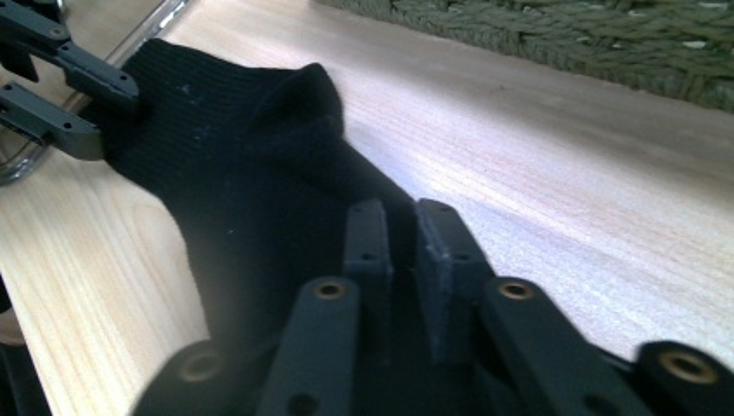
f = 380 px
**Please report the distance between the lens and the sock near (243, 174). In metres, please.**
around 0.140 metres

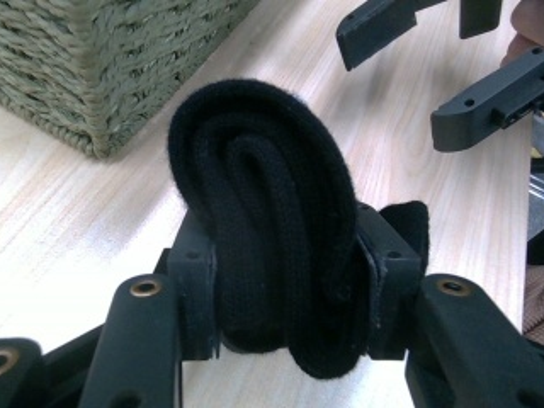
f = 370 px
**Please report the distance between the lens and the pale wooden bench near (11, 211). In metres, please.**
around 0.133 metres

